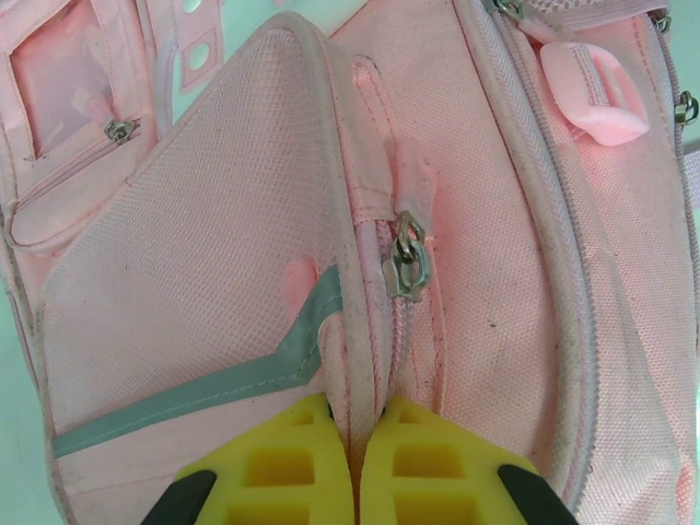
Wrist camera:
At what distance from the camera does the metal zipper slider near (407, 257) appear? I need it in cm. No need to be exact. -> 9
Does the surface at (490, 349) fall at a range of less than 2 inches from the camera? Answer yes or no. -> No
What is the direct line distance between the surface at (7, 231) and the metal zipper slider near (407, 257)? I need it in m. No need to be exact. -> 0.26
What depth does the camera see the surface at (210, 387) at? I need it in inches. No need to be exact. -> 5
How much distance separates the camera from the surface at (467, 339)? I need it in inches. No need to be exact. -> 4
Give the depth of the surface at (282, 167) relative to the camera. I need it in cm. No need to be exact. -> 11
